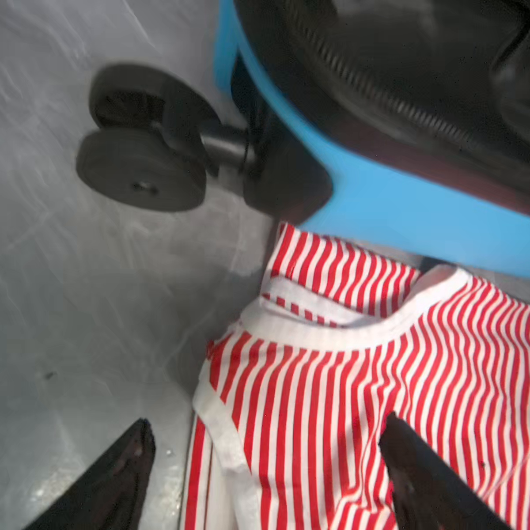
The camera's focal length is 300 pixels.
- Which of the gripper's sides, right or left, faces the caster wheel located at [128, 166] from the wrist camera's view?
- left
- A card covers exactly one half of the image, left or right. Which half must it be if the caster wheel is hidden?
- left
